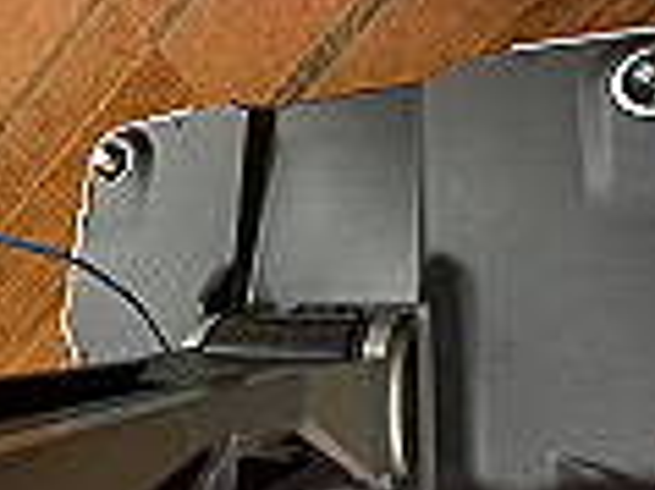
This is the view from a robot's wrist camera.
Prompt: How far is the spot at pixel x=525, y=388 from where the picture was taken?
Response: 37.1 cm

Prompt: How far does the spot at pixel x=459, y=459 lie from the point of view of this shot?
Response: 36.9 cm

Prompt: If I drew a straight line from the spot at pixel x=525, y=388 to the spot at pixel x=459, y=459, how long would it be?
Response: 7.2 cm

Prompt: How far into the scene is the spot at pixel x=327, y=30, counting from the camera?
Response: 80.4 cm

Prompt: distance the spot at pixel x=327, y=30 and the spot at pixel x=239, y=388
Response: 72.5 cm

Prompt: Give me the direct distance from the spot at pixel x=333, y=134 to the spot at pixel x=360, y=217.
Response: 9.6 cm

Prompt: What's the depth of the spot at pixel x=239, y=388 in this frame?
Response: 20.4 cm

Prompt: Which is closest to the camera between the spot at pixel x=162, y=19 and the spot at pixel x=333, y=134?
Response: the spot at pixel x=333, y=134

